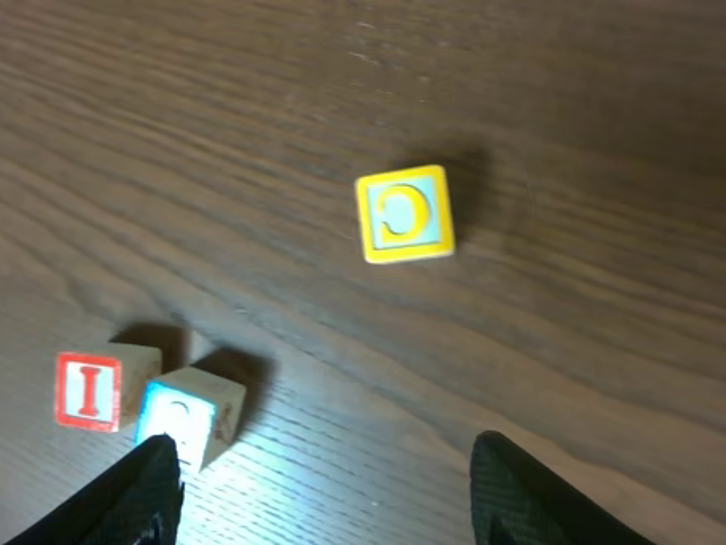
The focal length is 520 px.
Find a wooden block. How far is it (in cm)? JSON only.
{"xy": [193, 399], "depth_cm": 19.3}
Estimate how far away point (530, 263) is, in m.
0.19
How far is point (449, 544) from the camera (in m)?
0.20
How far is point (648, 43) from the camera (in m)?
0.18
